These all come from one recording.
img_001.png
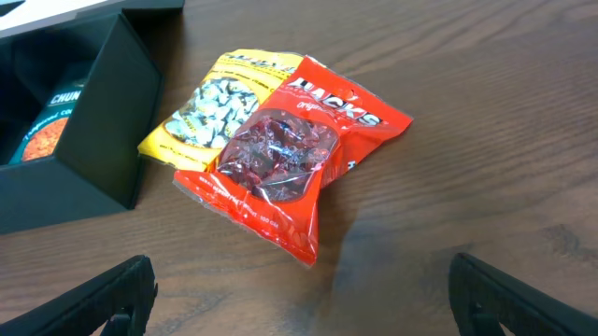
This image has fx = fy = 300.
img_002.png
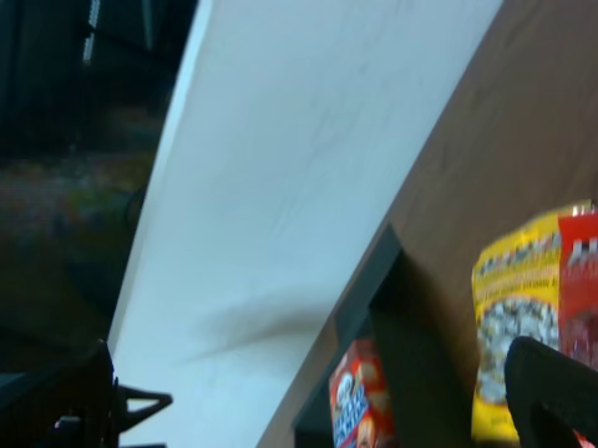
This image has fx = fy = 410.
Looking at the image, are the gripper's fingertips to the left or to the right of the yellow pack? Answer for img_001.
Right.

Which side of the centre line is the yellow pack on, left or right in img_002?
Right.

